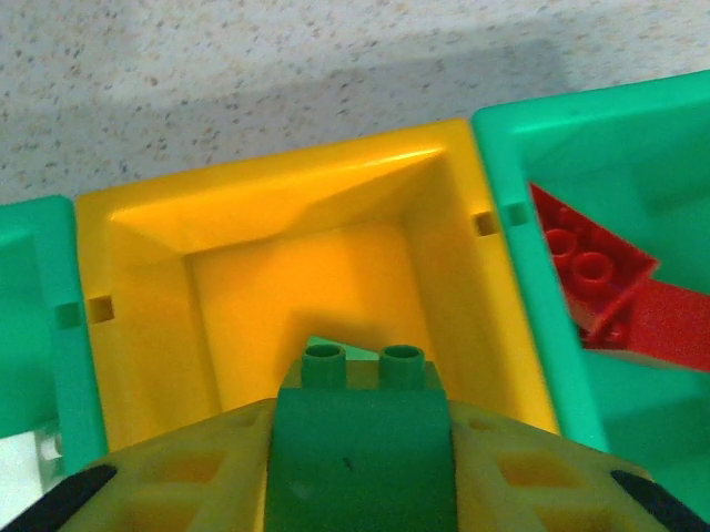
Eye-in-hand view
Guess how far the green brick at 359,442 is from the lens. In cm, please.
7.5
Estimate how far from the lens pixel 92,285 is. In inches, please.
4.6
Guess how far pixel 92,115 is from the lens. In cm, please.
20.5
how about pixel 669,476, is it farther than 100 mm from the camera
Yes
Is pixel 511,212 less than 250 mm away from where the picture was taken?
Yes
